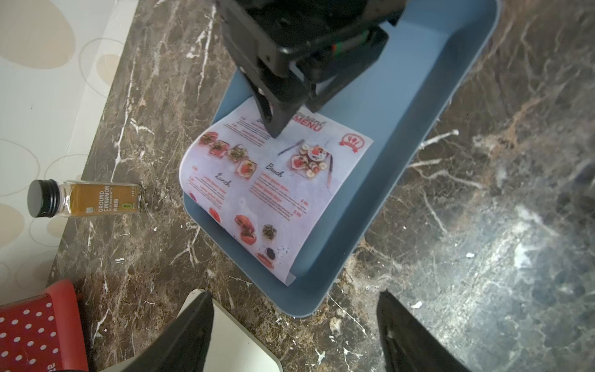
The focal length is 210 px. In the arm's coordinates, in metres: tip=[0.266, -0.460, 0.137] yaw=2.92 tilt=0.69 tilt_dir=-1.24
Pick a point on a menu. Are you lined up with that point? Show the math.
Menu: at (265, 183)
Spot straight below the gripper: (337, 259)
Error right in the picture ≈ -0.051 m
Error up in the picture ≈ 0.059 m
Picture right, in the arm's axes = (cos(yaw), sin(yaw)) = (cos(2.92), sin(2.92)) = (-0.976, 0.220)
Picture up, in the arm's axes = (-sin(yaw), cos(yaw)) = (-0.220, -0.976)
Move = error right * picture right + error up * picture up = -0.051 * (-0.976, 0.220) + 0.059 * (-0.220, -0.976) = (0.037, -0.069) m
New position = tip + move = (0.266, -0.460) + (0.037, -0.069) = (0.303, -0.529) m
Length of the move = sqrt(0.037^2 + (-0.069)^2) = 0.078 m
Lined up (within 0.02 m)? 0.078 >= 0.02, so no
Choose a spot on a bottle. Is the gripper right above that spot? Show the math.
Bottle: at (71, 198)
Spot straight below the gripper: (337, 259)
Error right in the picture ≈ -0.317 m
Error up in the picture ≈ 0.054 m
Picture right, in the arm's axes = (cos(yaw), sin(yaw)) = (cos(2.92), sin(2.92)) = (-0.976, 0.220)
Picture up, in the arm's axes = (-sin(yaw), cos(yaw)) = (-0.220, -0.976)
Move = error right * picture right + error up * picture up = -0.317 * (-0.976, 0.220) + 0.054 * (-0.220, -0.976) = (0.298, -0.122) m
New position = tip + move = (0.266, -0.460) + (0.298, -0.122) = (0.564, -0.582) m
Length of the move = sqrt(0.298^2 + (-0.122)^2) = 0.322 m
Lined up (within 0.02 m)? 0.322 >= 0.02, so no
